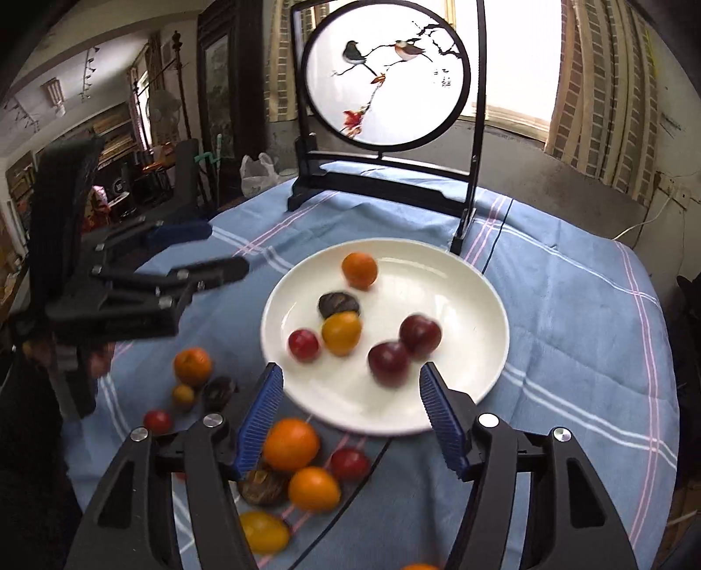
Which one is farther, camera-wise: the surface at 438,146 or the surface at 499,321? the surface at 438,146
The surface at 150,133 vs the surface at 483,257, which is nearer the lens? the surface at 483,257
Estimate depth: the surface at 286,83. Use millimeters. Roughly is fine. 897 mm
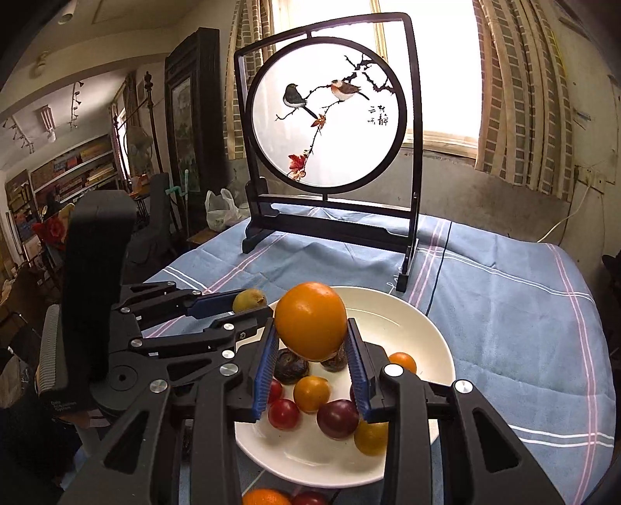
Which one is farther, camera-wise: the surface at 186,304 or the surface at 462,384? the surface at 186,304
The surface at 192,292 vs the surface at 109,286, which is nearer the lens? the surface at 109,286
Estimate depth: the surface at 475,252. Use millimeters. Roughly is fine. 422 mm
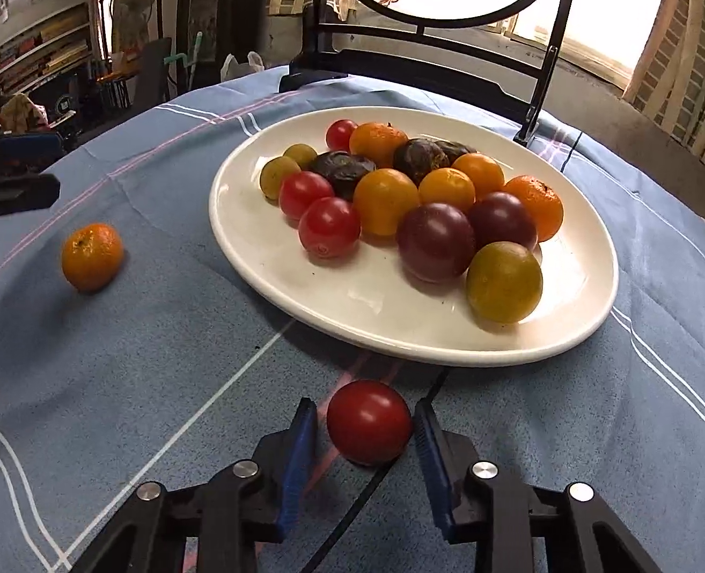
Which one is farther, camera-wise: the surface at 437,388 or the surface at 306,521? the surface at 437,388
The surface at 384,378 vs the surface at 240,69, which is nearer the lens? the surface at 384,378
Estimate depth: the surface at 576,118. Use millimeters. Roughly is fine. 745 mm
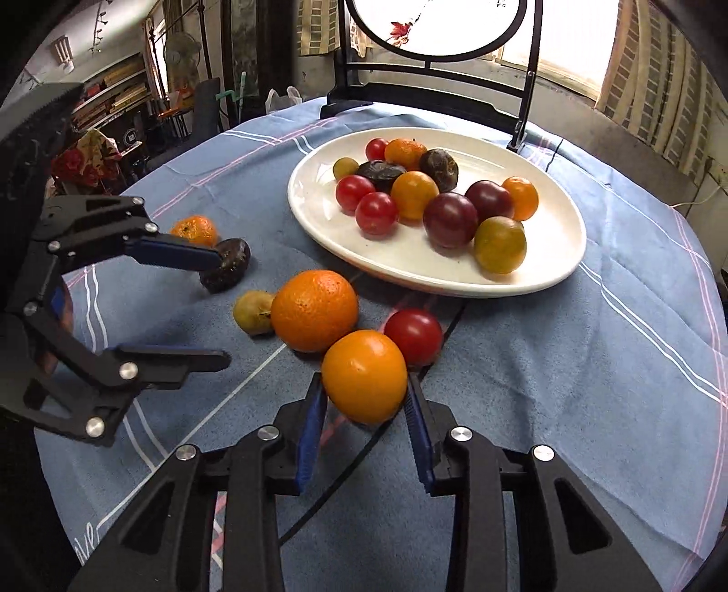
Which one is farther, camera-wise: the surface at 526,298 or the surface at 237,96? the surface at 237,96
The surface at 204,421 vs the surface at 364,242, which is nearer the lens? the surface at 204,421
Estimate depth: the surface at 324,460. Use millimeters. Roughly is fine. 117 mm
